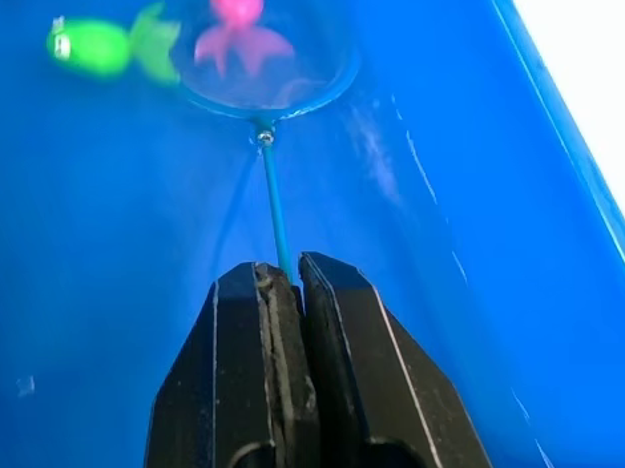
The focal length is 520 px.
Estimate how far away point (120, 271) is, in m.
0.150
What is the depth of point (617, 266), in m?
0.115
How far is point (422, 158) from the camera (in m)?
0.172
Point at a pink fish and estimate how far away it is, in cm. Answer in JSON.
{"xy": [238, 17], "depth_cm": 17.1}
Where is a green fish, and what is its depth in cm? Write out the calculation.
Position in the image: (97, 47)
Edge pixels: (48, 41), (173, 44)
Size in pixels = sqrt((173 - 48)**2 + (44 - 41)**2) = 125 px
Actual size ~ 3.9 cm
Distance from the camera = focal length * actual size / size in pixels = 520 * 3.9 / 125 = 16.2 cm
